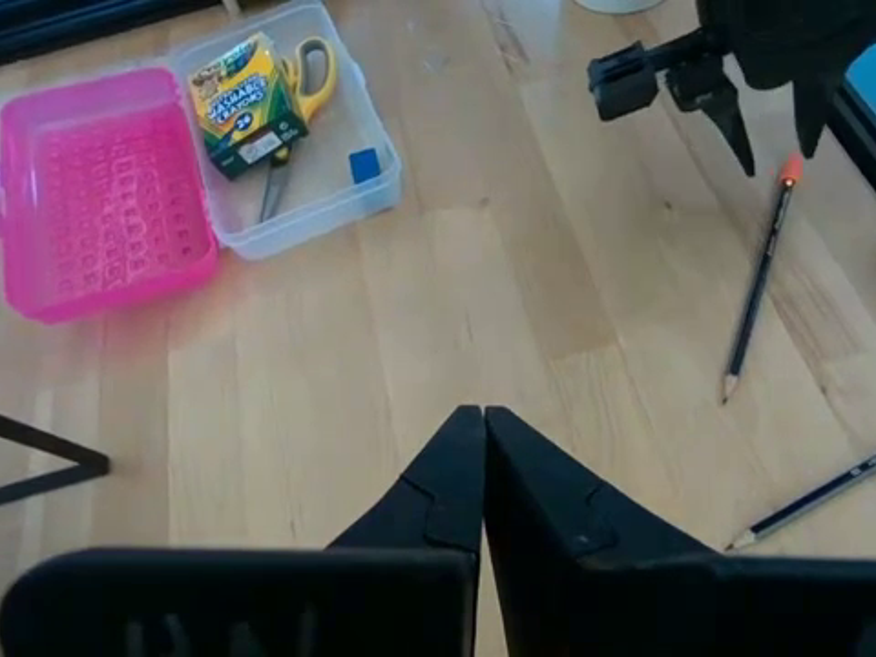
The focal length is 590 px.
<question>If the pencil at (794, 166) rolls and bumps the blue eraser at (364, 161), does the blue eraser at (364, 161) get pushed left or right as the camera sees it?</question>
<answer>left</answer>
<question>Which way should I push the pencil at (794, 166) to get it farther from the blue eraser at (364, 161): left or right, from the camera's view?</question>
<answer>right</answer>
